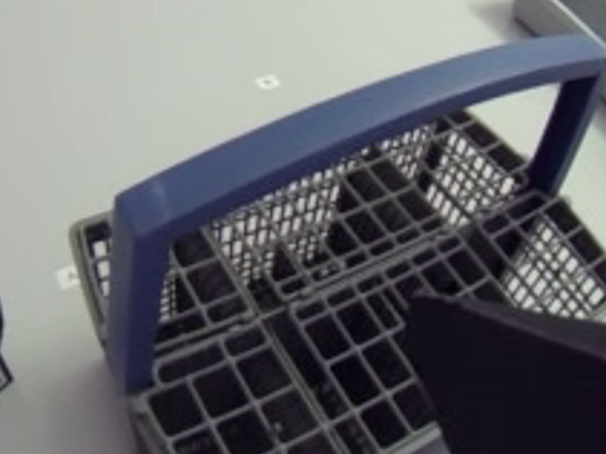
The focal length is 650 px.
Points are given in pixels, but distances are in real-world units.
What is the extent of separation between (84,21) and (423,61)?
315mm

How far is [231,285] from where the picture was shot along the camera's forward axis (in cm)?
25.8

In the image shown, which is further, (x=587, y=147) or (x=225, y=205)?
(x=587, y=147)

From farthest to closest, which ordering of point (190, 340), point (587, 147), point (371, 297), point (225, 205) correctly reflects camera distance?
point (587, 147), point (371, 297), point (190, 340), point (225, 205)

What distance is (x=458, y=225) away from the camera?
0.952 feet

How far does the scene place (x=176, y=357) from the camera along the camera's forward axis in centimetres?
23.0

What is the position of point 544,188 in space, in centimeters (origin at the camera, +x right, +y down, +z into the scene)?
(12.0, -1.6, 30.8)

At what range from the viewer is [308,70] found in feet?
1.779

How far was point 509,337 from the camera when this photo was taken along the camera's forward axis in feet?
0.277

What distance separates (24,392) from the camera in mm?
334

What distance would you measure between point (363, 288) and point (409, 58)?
35.7 centimetres

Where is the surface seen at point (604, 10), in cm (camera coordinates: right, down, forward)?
(32.4, -21.3, 60.6)

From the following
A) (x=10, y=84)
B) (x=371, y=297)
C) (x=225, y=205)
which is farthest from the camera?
(x=10, y=84)

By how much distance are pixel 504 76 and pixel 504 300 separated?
106 mm

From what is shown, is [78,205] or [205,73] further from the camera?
[205,73]

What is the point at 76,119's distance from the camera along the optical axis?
0.472m

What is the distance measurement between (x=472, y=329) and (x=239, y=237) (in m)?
0.185

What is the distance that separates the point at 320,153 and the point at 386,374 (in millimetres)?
109

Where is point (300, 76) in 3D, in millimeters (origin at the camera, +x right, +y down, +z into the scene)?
(-1, -126, 536)

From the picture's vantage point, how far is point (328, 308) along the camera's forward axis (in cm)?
25.5

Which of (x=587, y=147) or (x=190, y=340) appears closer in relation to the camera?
(x=190, y=340)

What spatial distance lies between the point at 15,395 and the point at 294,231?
18.7 centimetres

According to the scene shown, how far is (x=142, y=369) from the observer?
21.3 cm
